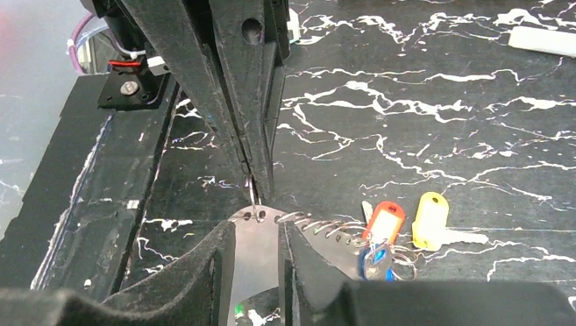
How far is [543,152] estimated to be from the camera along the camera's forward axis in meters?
0.319

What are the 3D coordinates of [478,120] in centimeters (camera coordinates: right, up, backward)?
(16.9, 3.7, -34.5)

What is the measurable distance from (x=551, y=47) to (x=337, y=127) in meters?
0.222

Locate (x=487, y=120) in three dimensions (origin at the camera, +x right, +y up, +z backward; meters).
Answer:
(0.177, 0.037, -0.344)

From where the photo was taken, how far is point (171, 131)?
1.232 feet

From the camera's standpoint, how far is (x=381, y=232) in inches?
11.21

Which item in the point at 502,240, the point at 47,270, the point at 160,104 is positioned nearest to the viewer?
the point at 502,240

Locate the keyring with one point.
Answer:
(256,258)

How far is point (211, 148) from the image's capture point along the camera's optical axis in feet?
1.175

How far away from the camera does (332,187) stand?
1.047 ft

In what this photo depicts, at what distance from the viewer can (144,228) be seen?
0.315 meters

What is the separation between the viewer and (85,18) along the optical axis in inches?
19.62

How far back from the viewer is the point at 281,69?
208mm

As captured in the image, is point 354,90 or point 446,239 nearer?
point 446,239

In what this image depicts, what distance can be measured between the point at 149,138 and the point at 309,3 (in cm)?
25.5

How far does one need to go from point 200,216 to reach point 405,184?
0.172 meters

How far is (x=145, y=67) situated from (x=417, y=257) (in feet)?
1.140

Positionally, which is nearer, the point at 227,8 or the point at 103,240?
the point at 227,8
